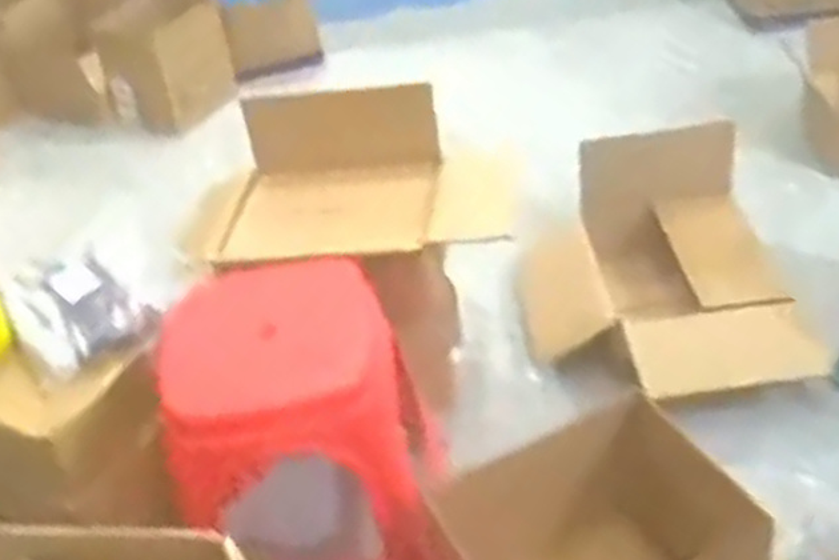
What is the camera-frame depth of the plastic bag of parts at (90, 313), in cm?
134.2
